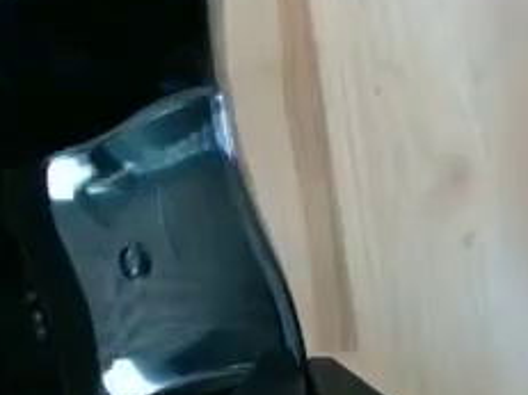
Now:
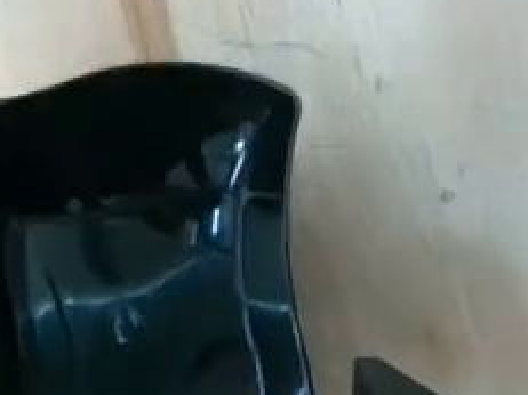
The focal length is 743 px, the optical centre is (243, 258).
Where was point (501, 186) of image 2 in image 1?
[515, 73]
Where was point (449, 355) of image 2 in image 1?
[468, 179]
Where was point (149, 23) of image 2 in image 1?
out of view
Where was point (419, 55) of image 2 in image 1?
out of view
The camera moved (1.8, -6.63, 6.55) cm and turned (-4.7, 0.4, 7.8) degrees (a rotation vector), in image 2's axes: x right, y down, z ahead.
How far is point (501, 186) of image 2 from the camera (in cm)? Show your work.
In image 1: (515, 73)
Lens distortion: small
With the camera's turn undone = (515, 73) rotated by (4.7, -0.4, -7.8) degrees = (484, -29)
Disparity in y = -29 - 186 = -215 px
Pixels from centre = -29 - 258 = -287 px
Depth = (focal length × move down - pixels from centre × move ahead) / disparity = (743 × (-6.63) - (-287) × 6.55) / (-215) = (-4926.09 - (-1879.85)) / (-215) = -3046.24 / (-215) = 14.2 cm
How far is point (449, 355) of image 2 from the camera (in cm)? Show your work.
In image 1: (468, 179)
Lens distortion: small
With the camera's turn undone = (468, 179) rotated by (4.7, -0.4, -7.8) degrees = (448, 87)
Disparity in y = 87 - 355 = -268 px
Pixels from centre = 87 - 258 = -171 px
Depth = (focal length × move down - pixels from centre × move ahead) / disparity = (743 × (-6.63) - (-171) × 6.55) / (-268) = (-4926.09 - (-1120.05)) / (-268) = -3806.04 / (-268) = 14.2 cm
